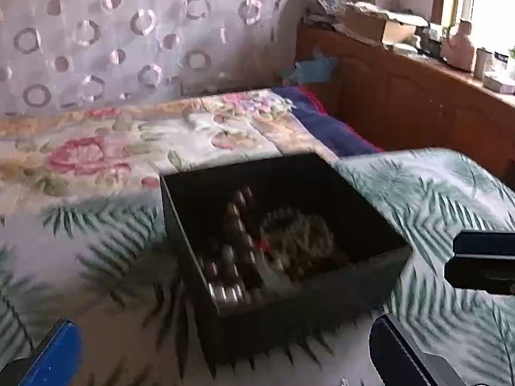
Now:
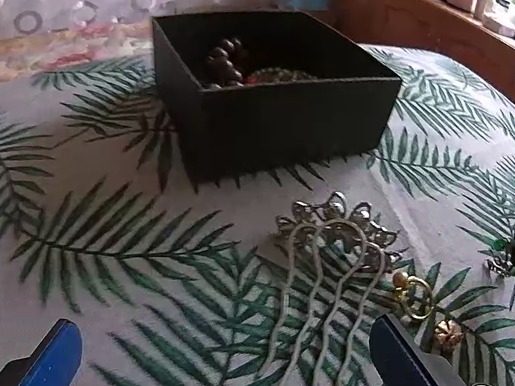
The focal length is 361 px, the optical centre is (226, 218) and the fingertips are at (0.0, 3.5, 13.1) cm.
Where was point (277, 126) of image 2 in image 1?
[287, 320]
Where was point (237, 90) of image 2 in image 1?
[249, 310]
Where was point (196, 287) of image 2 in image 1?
out of view
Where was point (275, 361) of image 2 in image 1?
out of view
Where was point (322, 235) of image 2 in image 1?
out of view
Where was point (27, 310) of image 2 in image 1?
out of view
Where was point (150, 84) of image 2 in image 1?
[161, 236]
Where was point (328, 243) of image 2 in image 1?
out of view
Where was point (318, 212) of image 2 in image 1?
out of view
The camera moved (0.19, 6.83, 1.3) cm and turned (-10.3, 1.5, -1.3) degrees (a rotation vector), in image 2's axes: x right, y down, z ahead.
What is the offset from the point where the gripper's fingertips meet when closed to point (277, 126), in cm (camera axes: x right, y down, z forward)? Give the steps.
Match in image 1: (287, 320)
Lens distortion: small
Corrected for the turn = (287, 320) rotated by (10.3, -1.5, 1.3) degrees = (274, 254)
Disparity in y = 254 - 126 = 128 px
Pixels from centre = 254 - 218 = 36 px
Depth = (focal length * move down - pixels from centre * move ahead) / disparity = (361 * 6.83 - 36 * 1.3) / 128 = (2465.63 - 46.8) / 128 = 2418.83 / 128 = 18.9 cm
Right of the camera ≈ 2.7 cm
Down from the camera ≈ -5.0 cm
Offset = (right, down, depth) - fingertips = (2.7, -5.0, 18.9) - (0.0, 3.5, 13.1) = (2.7, -8.5, 5.8) cm
Between the fingers? no
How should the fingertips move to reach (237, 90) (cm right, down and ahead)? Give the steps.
Match in image 1: (249, 310)
Lens distortion: small
Corrected for the turn = (249, 310) rotated by (10.3, -1.5, 1.3) degrees = (238, 244)
Disparity in y = 244 - 90 = 154 px
Pixels from centre = 244 - 218 = 26 px
Depth = (focal length * move down - pixels from centre * move ahead) / disparity = (361 * 6.83 - 26 * 1.3) / 154 = (2465.63 - 33.8) / 154 = 2431.83 / 154 = 15.8 cm
Right of the camera ≈ 0.5 cm
Down from the camera ≈ -5.9 cm
Offset = (right, down, depth) - fingertips = (0.5, -5.9, 15.8) - (0.0, 3.5, 13.1) = (0.5, -9.4, 2.7) cm
Between the fingers? no
